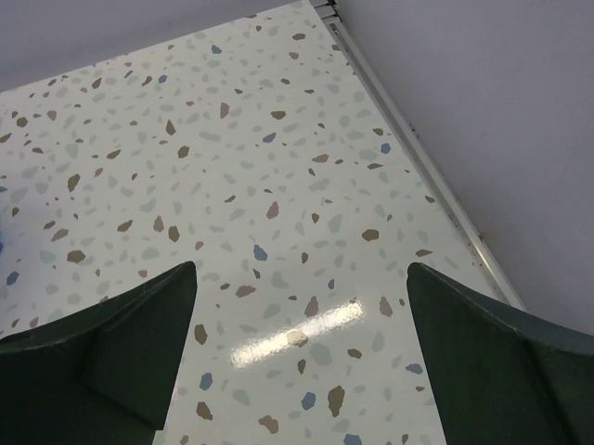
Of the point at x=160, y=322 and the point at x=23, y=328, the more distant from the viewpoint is the point at x=23, y=328.
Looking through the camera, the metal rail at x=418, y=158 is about 447 mm away.
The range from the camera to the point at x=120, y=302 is 101 mm.
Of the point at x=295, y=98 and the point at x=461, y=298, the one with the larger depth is the point at x=295, y=98.
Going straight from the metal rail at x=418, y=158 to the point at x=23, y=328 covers 479 mm.
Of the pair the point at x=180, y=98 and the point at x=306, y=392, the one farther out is the point at x=180, y=98.
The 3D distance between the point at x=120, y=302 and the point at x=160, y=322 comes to 17 mm.
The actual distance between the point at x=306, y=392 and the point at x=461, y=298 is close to 280 mm.
